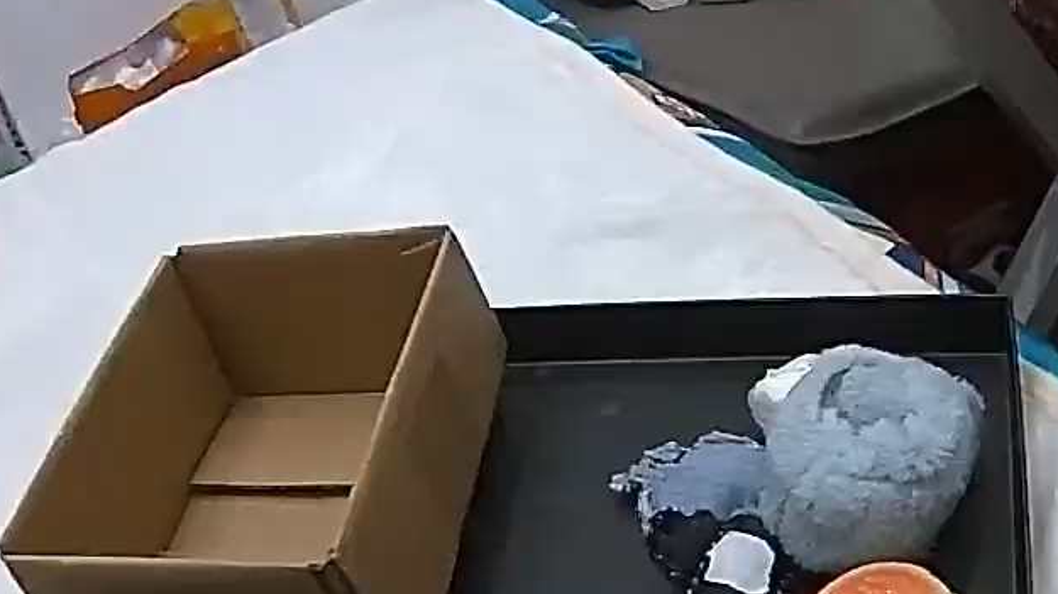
The fluffy blue plush at 867,437 width (millimeters)? Tell me briefly.

I'd say 79 millimeters.

Does the brown cardboard box at 246,506 or the fluffy blue plush at 867,437 sit farther from the camera? Tell me briefly.

I'd go with the brown cardboard box.

